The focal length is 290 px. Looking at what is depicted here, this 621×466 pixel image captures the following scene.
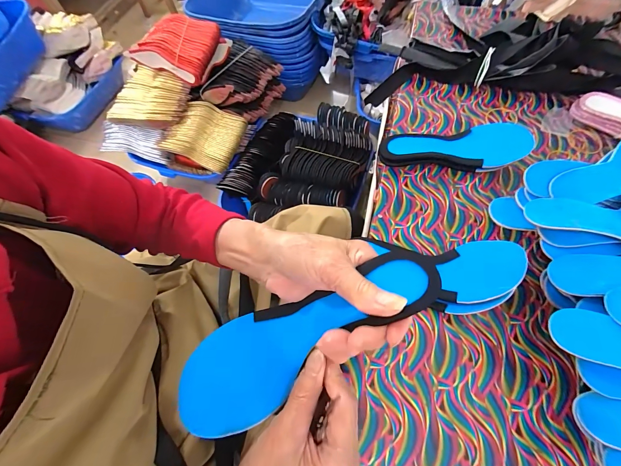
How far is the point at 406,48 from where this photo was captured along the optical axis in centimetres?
61.4

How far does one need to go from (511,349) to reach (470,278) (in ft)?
0.333

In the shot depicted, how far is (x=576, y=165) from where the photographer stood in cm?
37.7

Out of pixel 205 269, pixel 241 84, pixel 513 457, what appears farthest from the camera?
pixel 241 84

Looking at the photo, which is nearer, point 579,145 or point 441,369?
point 441,369

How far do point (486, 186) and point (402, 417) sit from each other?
14.45 inches

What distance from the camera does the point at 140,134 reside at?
44.35 inches

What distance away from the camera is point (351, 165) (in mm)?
999

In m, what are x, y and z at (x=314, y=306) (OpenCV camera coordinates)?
(0.003, 0.063, 0.245)

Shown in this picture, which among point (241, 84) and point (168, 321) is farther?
point (241, 84)

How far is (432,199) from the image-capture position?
1.508 ft

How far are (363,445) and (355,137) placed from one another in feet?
3.047

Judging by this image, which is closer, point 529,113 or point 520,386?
point 520,386

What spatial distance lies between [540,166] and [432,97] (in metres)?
0.267

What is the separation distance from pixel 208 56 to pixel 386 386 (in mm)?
1203

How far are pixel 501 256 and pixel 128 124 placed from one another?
1270mm

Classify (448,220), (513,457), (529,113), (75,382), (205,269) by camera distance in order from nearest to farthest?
(75,382)
(513,457)
(448,220)
(205,269)
(529,113)

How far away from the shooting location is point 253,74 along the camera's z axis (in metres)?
1.198

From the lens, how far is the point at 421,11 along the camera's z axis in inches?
27.73

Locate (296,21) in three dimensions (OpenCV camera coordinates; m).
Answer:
(-0.058, -0.887, 1.202)

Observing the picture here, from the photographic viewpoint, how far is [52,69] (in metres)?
1.517

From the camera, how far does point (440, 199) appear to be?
458 mm

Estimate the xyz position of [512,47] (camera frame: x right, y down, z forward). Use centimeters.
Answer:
(39.8, -36.5, 56.4)
